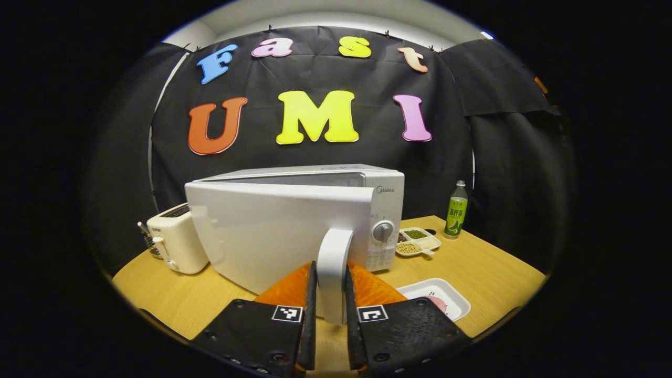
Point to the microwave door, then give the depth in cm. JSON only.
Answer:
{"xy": [273, 231], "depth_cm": 15.0}

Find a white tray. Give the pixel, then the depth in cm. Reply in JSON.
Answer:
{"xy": [438, 294], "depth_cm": 21.0}

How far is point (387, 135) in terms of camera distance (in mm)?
665

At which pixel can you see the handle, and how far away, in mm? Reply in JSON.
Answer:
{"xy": [333, 273], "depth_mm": 108}

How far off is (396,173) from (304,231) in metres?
0.183

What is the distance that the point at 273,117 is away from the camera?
1.901 ft

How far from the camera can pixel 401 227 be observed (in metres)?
0.536

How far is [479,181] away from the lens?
659 millimetres

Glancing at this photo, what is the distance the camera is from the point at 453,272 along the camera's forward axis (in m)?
0.257

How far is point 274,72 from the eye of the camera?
1.757 ft

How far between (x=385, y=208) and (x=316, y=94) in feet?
2.030

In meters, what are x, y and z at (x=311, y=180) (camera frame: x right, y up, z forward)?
(-0.035, 0.020, 0.254)

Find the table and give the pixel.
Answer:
(488, 273)

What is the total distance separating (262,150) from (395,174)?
0.527 m

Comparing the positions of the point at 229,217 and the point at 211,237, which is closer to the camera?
the point at 229,217

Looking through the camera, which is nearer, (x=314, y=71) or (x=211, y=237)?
(x=211, y=237)

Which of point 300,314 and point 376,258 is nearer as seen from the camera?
point 300,314

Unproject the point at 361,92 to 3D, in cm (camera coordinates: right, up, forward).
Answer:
(12.4, 50.6, 62.5)

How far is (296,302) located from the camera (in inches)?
2.97

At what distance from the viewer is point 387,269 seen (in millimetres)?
327

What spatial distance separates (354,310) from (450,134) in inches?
37.27
